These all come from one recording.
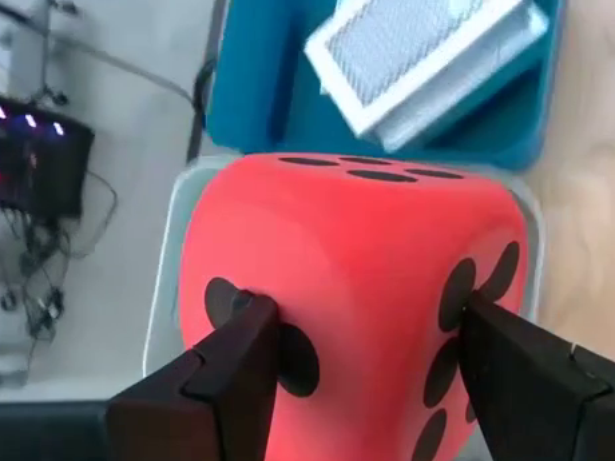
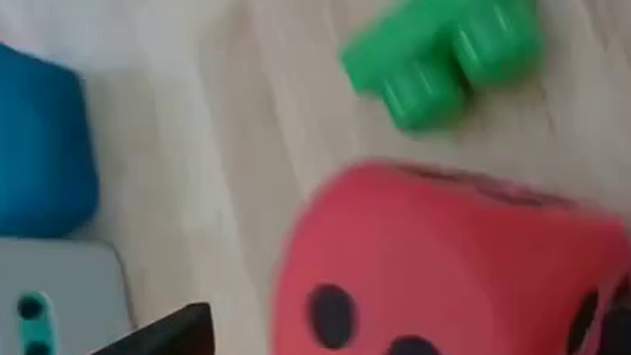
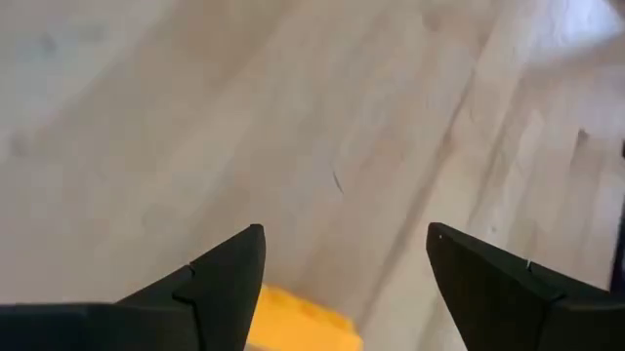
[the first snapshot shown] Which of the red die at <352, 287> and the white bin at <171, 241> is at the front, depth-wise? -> red die
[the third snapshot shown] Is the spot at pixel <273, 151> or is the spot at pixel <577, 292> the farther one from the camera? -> spot at pixel <273, 151>
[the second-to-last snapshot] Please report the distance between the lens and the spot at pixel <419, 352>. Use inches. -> 4.8
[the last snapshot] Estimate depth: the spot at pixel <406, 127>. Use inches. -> 8.8
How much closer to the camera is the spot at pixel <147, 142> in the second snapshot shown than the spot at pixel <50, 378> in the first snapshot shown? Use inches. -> 68.6
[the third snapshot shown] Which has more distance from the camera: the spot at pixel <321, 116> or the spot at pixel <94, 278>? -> spot at pixel <321, 116>
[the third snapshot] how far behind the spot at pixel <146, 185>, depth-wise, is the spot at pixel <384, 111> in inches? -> 2.6
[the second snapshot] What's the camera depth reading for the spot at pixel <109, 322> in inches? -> 13.4
